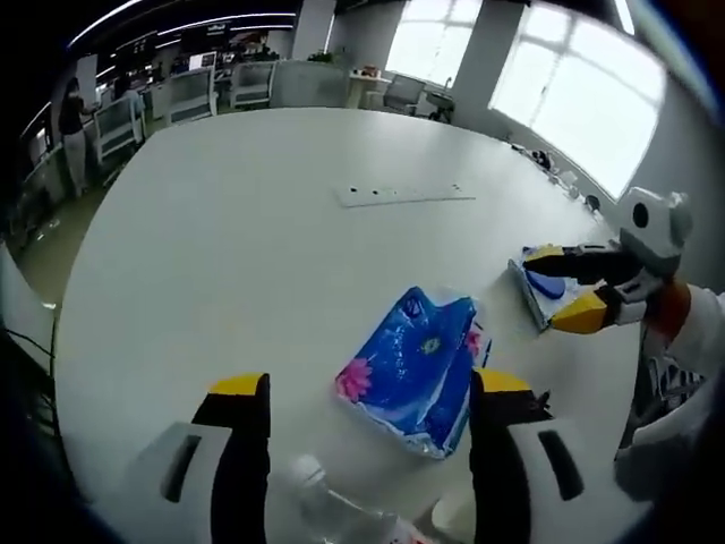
- What is the distance between the camera and the spot at (563, 169)? Round it.
- 1.57 m
- What is the distance between the camera and the white power strip @ (402, 195)? Round it.
- 0.37 m
- What is the distance between the camera and the blue tissue pack @ (417, 368)? Round it.
- 0.17 m
- What is the distance between the camera and the white bench @ (227, 249)? Round it.
- 0.23 m
- What is the distance between the camera and the spot at (465, 203)? Round it.
- 0.41 m
- What is the distance between the camera and the spot at (454, 120)? Round it.
- 2.50 m
- From this vantage point, how far off is the spot at (169, 224)? Round it.
- 0.23 m
